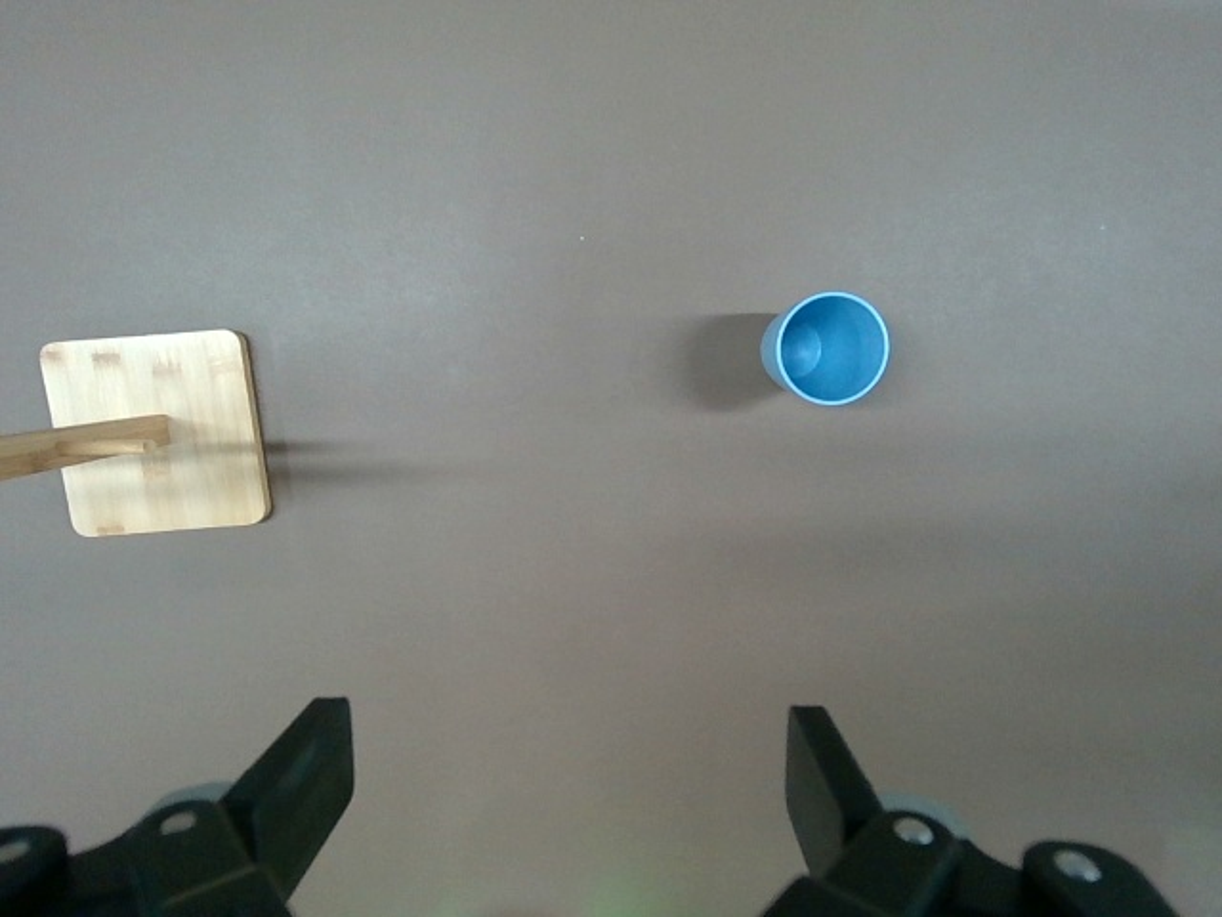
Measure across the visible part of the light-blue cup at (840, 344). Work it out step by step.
Physical size ≈ 8.5 cm
Endpoints: (772, 379), (885, 323)
Size in the image = √((885 - 772)² + (379 - 323)²) = 126 px
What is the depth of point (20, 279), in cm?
59.0
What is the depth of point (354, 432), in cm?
61.8
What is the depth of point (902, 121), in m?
0.596
